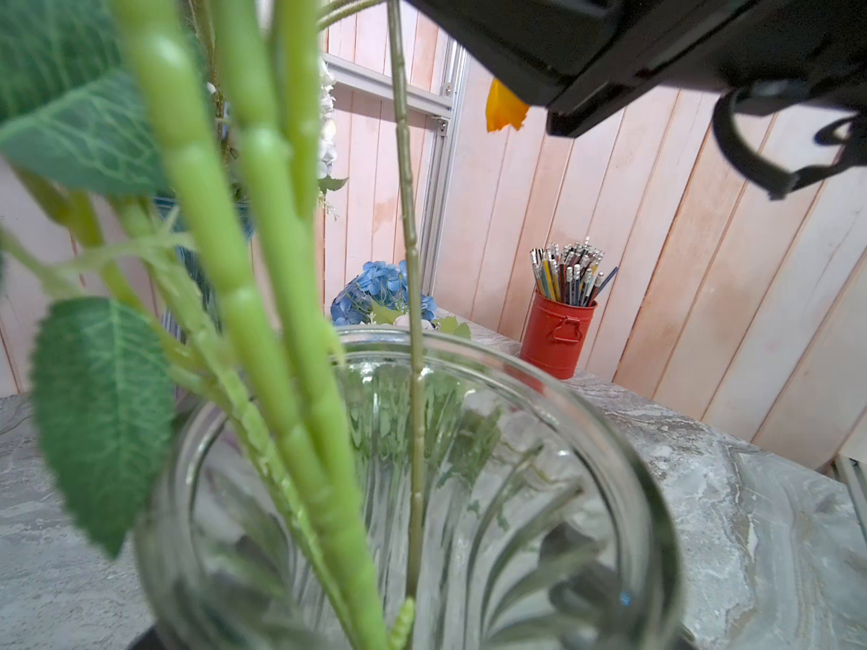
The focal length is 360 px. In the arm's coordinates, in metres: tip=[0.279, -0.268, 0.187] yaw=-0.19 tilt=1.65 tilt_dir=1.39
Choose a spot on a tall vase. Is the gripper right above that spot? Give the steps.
Tall vase: at (552, 563)
Going straight down, the gripper lands: below the image
Offset right in the image ≈ 0.032 m
Offset up in the image ≈ -0.010 m (as if seen from straight overhead; perspective puts the point's pixel above the landing spot)
Image right, in the arm's axes = (cos(yaw), sin(yaw)) = (cos(-0.19), sin(-0.19)) = (0.982, -0.189)
Image up, in the arm's axes = (-sin(yaw), cos(yaw)) = (0.189, 0.982)
Move = offset right × image right + offset up × image up = 0.032 × (0.982, -0.189) + (-0.010) × (0.189, 0.982) = (0.030, -0.016) m
Target = tip + move = (0.279, -0.268) + (0.030, -0.016) = (0.309, -0.284) m
Length of the move = √(0.030² + (-0.016)²) = 0.034 m
Lined up (within 0.02 m)? 0.034 ≥ 0.02, so no
